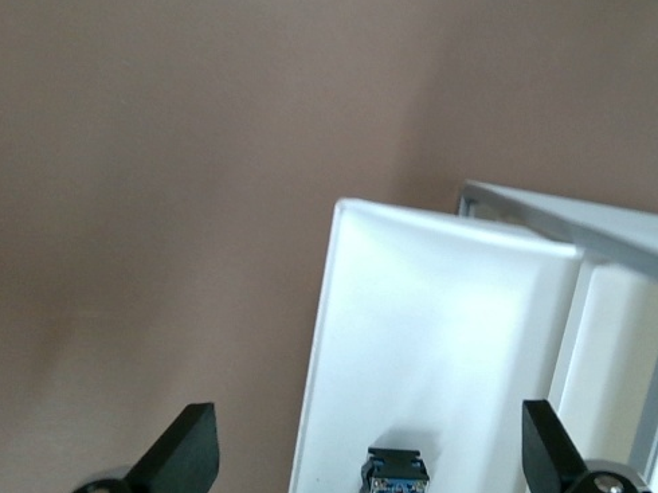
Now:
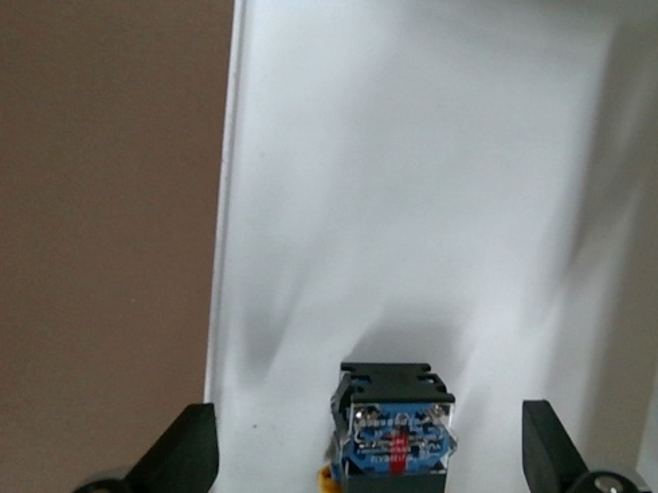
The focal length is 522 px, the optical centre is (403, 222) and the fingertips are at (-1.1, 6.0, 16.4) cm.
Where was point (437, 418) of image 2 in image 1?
[418, 488]
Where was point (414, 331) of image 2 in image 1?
[412, 432]
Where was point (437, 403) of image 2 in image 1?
[419, 480]
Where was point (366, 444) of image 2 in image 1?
out of view
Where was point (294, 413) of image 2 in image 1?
[341, 474]
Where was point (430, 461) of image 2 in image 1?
out of view
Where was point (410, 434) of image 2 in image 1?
out of view
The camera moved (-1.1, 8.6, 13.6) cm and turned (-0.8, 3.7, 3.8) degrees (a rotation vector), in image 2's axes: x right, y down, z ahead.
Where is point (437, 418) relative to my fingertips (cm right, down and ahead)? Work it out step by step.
Same point in image 1: (418, 488)
Lens distortion: small
Corrected for the turn = (418, 488) rotated by (0.8, -3.7, -3.8) degrees = (402, 478)
Shift in y = 478 − 418 = 60 px
Pixels from centre = 478 − 222 = 256 px
Depth = (focal length × move down − pixels from centre × move ahead) / shift = (522 × 8.6 − 256 × 13.6) / 60 = (4489.2 − 3481.6) / 60 = 1007.6 / 60 = 16.8 cm
Right of the camera = (x − centre x) × depth / focal length = (437 − 403) × 16.8 / 522 = 1.1 cm
Down from the camera = (y − centre y) × depth / focal length = (418 − 222) × 16.8 / 522 = 6.3 cm
Offset = (right, down, depth) − fingertips = (1.1, 6.3, 16.8) − (-1.1, 6.0, 16.4) = (2.2, 0.3, 0.4) cm
Between the fingers? maybe
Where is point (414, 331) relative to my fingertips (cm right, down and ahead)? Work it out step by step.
Same point in image 1: (412, 432)
Lens distortion: small
Corrected for the turn = (412, 432) rotated by (0.8, -3.7, -3.8) degrees = (392, 424)
Shift in y = 424 − 331 = 93 px
Pixels from centre = 424 − 222 = 202 px
Depth = (focal length × move down − pixels from centre × move ahead) / shift = (522 × 8.6 − 202 × 13.6) / 93 = (4489.2 − 2747.2) / 93 = 1742 / 93 = 18.7 cm
Right of the camera = (x − centre x) × depth / focal length = (414 − 403) × 18.7 / 522 = 0.4 cm
Down from the camera = (y − centre y) × depth / focal length = (331 − 222) × 18.7 / 522 = 3.9 cm
Offset = (right, down, depth) − fingertips = (0.4, 3.9, 18.7) − (-1.1, 6.0, 16.4) = (1.5, -2.1, 2.3) cm
Between the fingers? no
